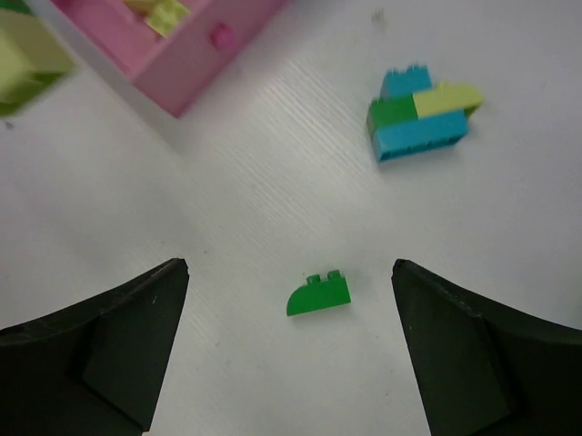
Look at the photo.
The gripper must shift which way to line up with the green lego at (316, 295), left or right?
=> Right.
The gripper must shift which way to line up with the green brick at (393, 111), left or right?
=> Right.
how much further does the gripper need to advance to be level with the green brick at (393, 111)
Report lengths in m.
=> That'd be 0.148 m.
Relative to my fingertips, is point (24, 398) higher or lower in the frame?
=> In the frame, point (24, 398) appears lower than the fingertips.
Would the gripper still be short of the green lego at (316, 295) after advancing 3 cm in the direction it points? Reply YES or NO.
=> YES
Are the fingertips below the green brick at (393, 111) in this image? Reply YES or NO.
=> YES.
